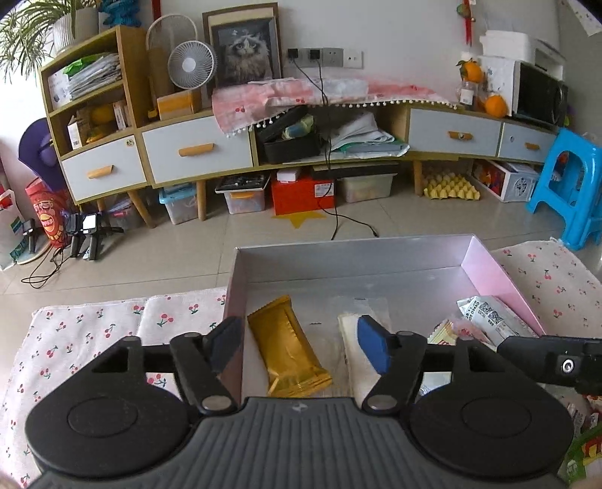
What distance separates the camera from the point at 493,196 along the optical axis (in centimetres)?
108.9

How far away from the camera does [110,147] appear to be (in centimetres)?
76.0

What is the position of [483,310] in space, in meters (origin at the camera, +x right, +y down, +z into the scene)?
(0.158, 0.047, 0.198)

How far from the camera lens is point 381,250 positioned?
0.868 ft

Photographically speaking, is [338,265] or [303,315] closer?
[303,315]

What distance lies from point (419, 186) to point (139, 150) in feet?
3.511

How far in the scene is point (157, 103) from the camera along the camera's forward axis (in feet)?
2.558

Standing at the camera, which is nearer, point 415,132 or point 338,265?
point 338,265

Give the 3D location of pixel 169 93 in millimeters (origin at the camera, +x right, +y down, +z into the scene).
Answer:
(-456, -575, 796)

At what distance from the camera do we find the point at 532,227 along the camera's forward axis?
2.951 ft

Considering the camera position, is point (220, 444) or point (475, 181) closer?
point (220, 444)

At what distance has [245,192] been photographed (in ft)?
3.208

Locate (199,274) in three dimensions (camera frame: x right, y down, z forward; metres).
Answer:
(-0.301, 0.055, 0.814)

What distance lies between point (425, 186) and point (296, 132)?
0.615 meters

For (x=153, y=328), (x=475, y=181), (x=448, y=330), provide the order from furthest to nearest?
1. (x=475, y=181)
2. (x=153, y=328)
3. (x=448, y=330)

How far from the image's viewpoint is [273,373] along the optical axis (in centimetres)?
17.0

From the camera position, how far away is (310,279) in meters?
0.275

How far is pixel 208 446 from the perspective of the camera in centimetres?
4.3

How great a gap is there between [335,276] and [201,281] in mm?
611

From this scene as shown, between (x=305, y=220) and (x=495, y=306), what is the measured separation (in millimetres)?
818

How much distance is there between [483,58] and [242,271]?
1.399m

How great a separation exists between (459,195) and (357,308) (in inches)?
42.51

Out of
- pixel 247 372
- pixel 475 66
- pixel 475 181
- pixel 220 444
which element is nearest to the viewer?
pixel 220 444
